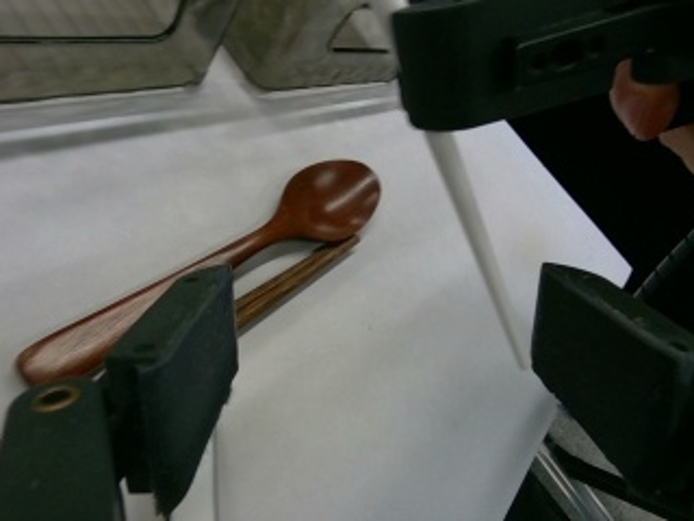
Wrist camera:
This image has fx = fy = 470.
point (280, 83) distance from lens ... 26.5cm
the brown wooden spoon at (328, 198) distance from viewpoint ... 22.9cm
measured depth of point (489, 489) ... 21.5cm
